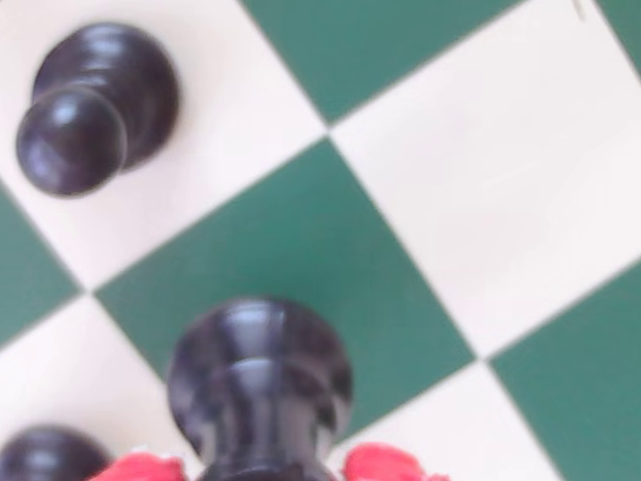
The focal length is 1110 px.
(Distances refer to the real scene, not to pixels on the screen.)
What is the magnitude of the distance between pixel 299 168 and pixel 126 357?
0.110 ft

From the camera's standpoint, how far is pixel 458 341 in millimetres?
142

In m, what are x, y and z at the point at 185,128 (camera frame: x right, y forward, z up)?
(-0.016, 0.133, 0.014)

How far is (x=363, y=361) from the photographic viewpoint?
0.466ft

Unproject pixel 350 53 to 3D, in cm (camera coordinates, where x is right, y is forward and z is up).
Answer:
(0.4, 13.1, 2.2)

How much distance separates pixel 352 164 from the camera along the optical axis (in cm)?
13.4

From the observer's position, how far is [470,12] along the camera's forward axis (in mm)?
129

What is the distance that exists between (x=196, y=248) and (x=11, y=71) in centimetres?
3.2

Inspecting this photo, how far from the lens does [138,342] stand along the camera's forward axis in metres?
0.140

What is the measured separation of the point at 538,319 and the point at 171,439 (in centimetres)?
5.1

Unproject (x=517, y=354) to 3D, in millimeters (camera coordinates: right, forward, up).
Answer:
(26, 143, -15)

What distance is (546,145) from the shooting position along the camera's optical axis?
134mm

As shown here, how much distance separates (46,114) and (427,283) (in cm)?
5.6

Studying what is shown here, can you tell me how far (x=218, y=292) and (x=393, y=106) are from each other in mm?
32

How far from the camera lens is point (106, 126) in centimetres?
10.6

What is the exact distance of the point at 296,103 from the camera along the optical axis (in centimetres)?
13.2

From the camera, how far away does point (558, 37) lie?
5.13 inches
